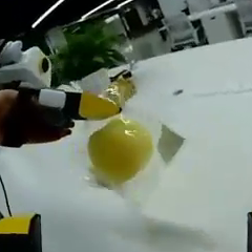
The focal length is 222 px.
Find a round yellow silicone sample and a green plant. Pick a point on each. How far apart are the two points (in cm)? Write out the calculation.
Round yellow silicone sample: pixel (120, 149), depth ≈ 26.2 cm
Green plant: pixel (87, 44), depth ≈ 89.5 cm
Gap across the image ≈ 41.7 cm
Depth gap = 89.5 - 26.2 = 63.3 cm
Straight-line distance = √(gap across the image² + depth gap²) = √(41.7² + 63.3²) = 75.8 cm
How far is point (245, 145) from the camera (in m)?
0.367
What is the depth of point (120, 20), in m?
5.686
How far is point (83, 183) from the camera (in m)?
0.470
